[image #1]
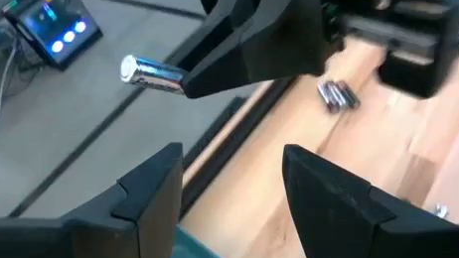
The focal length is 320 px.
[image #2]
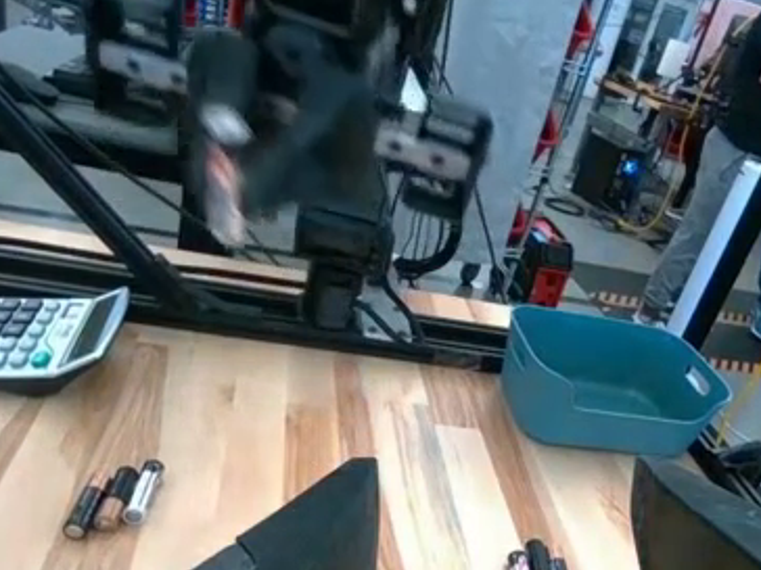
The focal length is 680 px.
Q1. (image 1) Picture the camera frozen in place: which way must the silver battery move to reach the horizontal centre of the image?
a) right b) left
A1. a

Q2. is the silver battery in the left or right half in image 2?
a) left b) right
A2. a

